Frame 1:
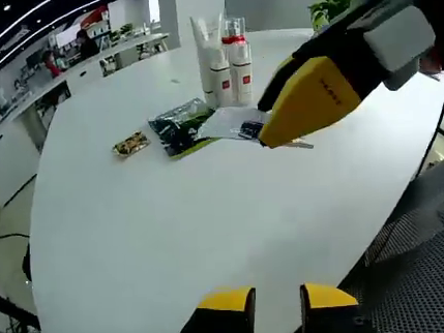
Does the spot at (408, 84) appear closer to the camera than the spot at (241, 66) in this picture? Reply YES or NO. NO
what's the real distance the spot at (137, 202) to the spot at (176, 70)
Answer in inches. 21.7 in
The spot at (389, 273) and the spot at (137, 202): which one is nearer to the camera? The spot at (389, 273)
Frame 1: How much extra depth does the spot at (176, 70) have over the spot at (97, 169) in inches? 13.5 in
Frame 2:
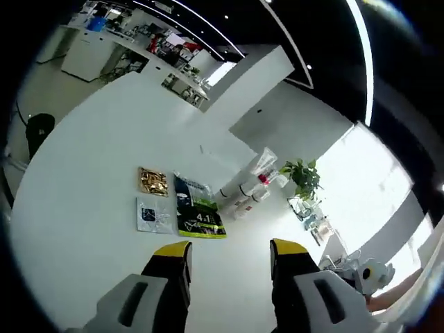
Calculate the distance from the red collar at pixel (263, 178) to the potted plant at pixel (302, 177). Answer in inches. 34.1 in
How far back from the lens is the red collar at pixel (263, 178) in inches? 13.9 in
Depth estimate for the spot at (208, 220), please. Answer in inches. 11.5 in
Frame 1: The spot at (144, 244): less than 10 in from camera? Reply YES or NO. YES
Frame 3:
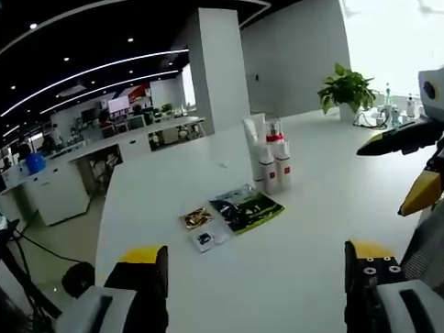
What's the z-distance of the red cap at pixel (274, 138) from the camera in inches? 17.1 in
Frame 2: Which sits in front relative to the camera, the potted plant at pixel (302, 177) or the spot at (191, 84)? The potted plant at pixel (302, 177)
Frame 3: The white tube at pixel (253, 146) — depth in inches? 16.7 in
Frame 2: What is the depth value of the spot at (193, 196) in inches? 12.2 in
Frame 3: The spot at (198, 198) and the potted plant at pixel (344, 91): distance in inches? 40.9 in
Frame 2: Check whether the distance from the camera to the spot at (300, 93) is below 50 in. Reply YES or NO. NO
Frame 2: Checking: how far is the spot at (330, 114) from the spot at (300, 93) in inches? 38.1 in
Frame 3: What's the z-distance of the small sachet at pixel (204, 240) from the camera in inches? 13.3 in
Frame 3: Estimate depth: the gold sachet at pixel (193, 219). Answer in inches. 16.1 in
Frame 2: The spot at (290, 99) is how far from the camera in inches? 118.0 in
